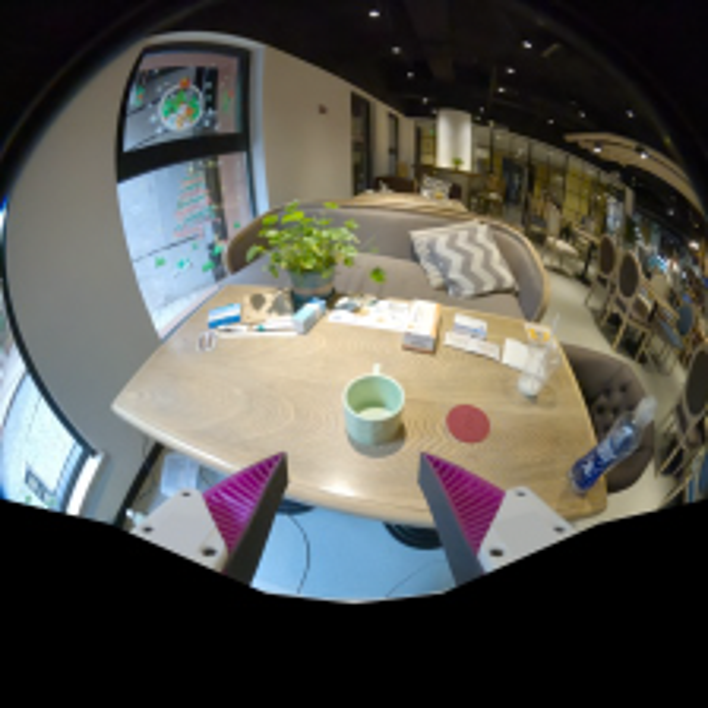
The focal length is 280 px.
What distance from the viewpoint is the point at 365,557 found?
85.2 centimetres

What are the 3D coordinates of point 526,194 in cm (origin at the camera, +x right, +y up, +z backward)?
(371.9, 345.0, -437.4)

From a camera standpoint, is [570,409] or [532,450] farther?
[570,409]

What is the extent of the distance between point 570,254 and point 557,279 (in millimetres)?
492

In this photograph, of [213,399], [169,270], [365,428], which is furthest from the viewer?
[169,270]

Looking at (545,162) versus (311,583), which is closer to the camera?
(311,583)

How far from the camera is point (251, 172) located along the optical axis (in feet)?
5.335

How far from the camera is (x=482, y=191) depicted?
169.64 inches

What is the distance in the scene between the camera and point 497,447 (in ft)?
1.437

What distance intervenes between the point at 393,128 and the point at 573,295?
481.9cm

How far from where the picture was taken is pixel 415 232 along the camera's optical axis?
149.3 cm

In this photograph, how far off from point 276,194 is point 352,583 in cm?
246.1

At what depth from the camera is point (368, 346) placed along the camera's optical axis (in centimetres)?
66.3

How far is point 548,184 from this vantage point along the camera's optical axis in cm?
398.4

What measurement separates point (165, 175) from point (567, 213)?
6904 millimetres

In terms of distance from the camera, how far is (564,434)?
43.8cm

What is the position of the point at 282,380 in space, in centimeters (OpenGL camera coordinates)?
(-15.5, -6.0, -57.4)

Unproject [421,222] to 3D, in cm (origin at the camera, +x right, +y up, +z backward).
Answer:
(40.0, 78.4, -150.9)

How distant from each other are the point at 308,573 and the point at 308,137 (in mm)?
3134

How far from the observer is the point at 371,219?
1.572m

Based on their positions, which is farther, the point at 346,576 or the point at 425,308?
the point at 346,576

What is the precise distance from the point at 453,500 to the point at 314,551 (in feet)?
3.540

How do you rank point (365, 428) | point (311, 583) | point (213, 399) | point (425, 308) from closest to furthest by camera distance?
1. point (365, 428)
2. point (213, 399)
3. point (425, 308)
4. point (311, 583)
